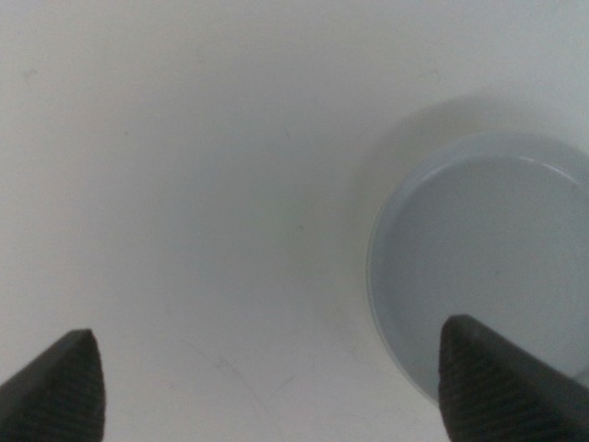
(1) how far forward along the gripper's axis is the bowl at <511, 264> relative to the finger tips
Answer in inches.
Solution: about 8.8 in
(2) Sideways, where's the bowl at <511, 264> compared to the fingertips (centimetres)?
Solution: 15.9 cm to the right
